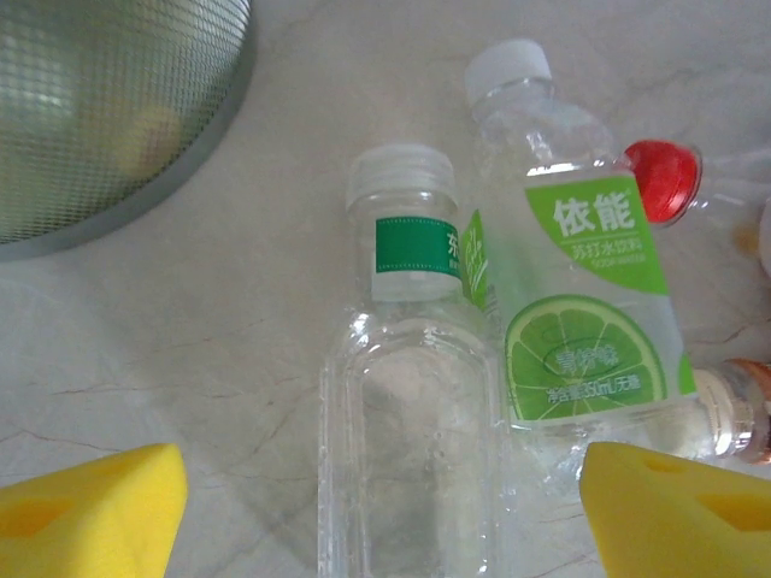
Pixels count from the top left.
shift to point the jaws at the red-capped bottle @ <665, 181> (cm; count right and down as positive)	+10.2, -3.4
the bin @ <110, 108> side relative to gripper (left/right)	left
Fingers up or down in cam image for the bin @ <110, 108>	up
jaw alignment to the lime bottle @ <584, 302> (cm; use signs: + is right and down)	+6.2, -0.7
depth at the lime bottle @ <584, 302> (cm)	14.2
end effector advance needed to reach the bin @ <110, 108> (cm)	8.5
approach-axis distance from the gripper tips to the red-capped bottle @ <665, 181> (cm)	10.0
